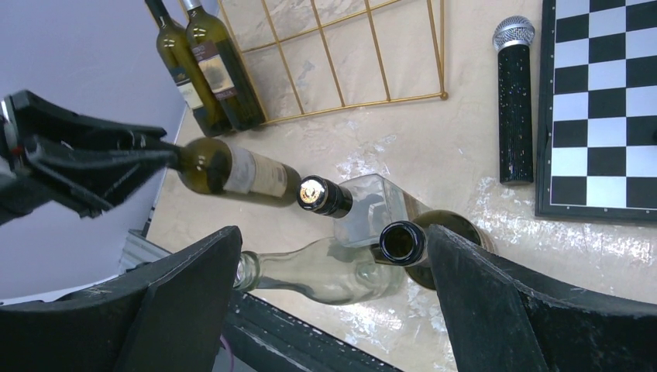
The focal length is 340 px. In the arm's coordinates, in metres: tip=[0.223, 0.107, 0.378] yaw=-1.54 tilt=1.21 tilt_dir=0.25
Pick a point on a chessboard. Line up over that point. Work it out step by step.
Chessboard: at (596, 149)
Going straight down, the gripper lands at: (390, 266)
Gap right in the image ≈ 0.168 m
Gap up in the image ≈ 0.150 m
Image right, in the arm's axes = (cos(yaw), sin(yaw)) = (cos(-1.54), sin(-1.54)) = (0.031, -1.000)
Image up, in the arm's axes = (-sin(yaw), cos(yaw)) = (1.000, 0.031)
Move = gap right * image right + gap up * image up = 0.168 * (0.031, -1.000) + 0.150 * (1.000, 0.031) = (0.155, -0.163) m
Goal = tip + move = (0.223, 0.107) + (0.155, -0.163) = (0.378, -0.056) m
Distance to move = sqrt(0.155^2 + (-0.163)^2) = 0.225 m
Lined up to begin with (within 0.02 m)? 0.225 >= 0.02, so no
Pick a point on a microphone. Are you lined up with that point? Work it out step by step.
Microphone: at (514, 31)
Going straight down, the gripper lands at: (390, 266)
Gap right in the image ≈ 0.110 m
Gap up in the image ≈ 0.318 m
Image right, in the arm's axes = (cos(yaw), sin(yaw)) = (cos(-1.54), sin(-1.54)) = (0.031, -1.000)
Image up, in the arm's axes = (-sin(yaw), cos(yaw)) = (1.000, 0.031)
Move = gap right * image right + gap up * image up = 0.110 * (0.031, -1.000) + 0.318 * (1.000, 0.031) = (0.321, -0.100) m
Goal = tip + move = (0.223, 0.107) + (0.321, -0.100) = (0.544, 0.007) m
Distance to move = sqrt(0.321^2 + (-0.100)^2) = 0.336 m
Lined up (within 0.02 m)? 0.336 >= 0.02, so no
